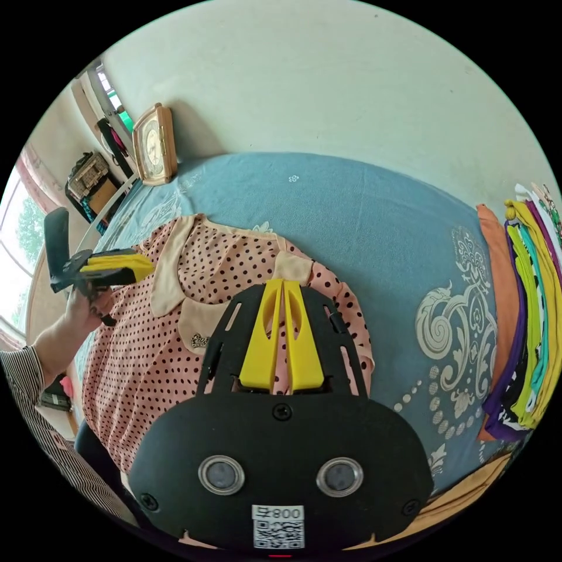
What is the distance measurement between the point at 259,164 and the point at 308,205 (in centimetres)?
22.6

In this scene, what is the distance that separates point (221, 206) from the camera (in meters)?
0.319

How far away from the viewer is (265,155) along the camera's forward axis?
14.83 inches

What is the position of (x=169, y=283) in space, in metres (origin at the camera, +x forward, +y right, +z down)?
(0.258, -0.207, -0.005)

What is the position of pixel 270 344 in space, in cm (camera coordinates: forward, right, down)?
(7.3, -0.6, 2.7)

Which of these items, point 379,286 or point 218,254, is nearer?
point 379,286

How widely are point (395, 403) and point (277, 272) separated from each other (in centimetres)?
22.1

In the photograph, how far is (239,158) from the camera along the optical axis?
408mm

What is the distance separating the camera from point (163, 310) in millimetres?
240

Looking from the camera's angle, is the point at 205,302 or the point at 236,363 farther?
the point at 205,302

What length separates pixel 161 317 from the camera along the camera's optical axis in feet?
0.776

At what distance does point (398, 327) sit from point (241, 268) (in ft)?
0.748

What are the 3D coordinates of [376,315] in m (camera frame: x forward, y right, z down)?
(0.179, 0.113, 0.037)

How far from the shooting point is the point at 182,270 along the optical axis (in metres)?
0.264

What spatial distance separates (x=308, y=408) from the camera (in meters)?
0.045

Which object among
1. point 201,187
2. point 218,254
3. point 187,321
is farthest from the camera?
point 201,187

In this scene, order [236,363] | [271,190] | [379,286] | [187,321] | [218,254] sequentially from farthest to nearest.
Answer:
[271,190], [218,254], [187,321], [379,286], [236,363]

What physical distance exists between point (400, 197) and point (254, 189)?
0.295 meters

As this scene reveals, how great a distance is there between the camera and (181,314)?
22.6cm

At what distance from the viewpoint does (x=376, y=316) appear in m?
0.179

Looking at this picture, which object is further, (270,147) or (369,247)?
(270,147)

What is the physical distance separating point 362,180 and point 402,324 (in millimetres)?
275

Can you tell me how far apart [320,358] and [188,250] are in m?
0.311
